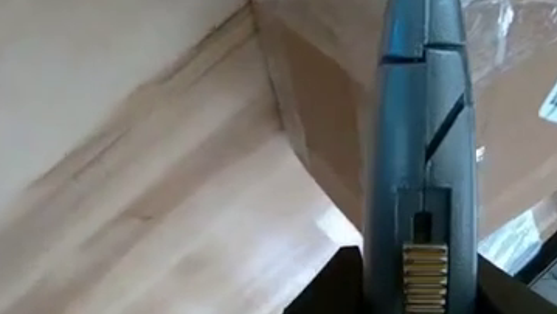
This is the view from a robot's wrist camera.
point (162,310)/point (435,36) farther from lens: Point (162,310)
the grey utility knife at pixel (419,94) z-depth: 3.0 inches
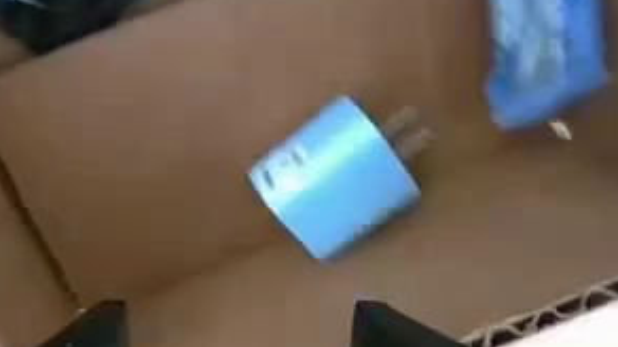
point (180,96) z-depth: 9.2 inches
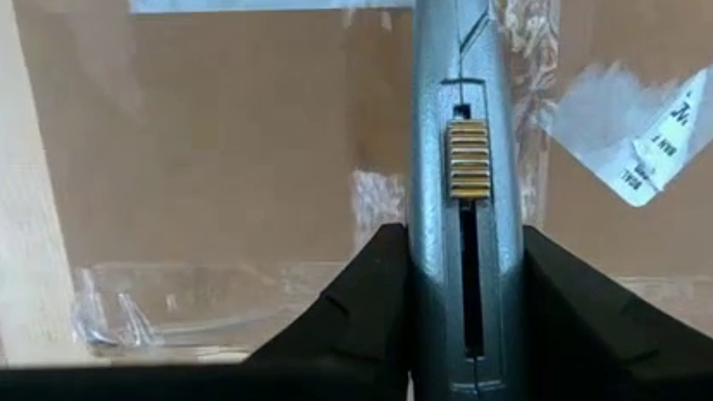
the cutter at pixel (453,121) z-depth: 3.4 inches
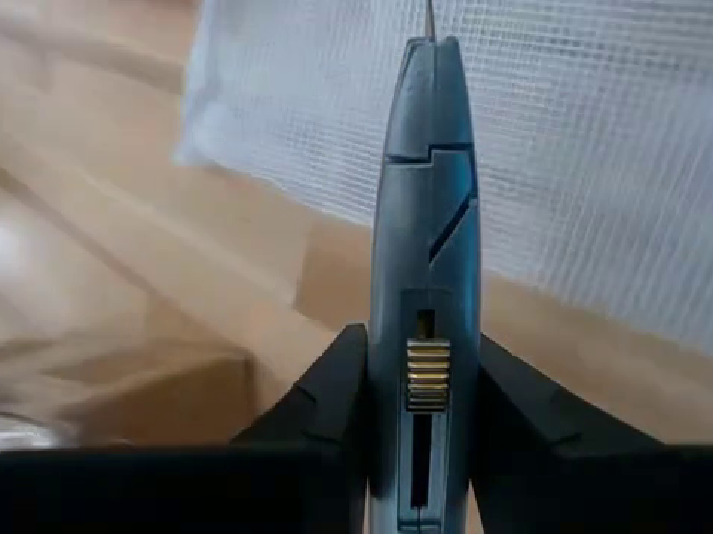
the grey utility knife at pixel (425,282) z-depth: 2.8 inches
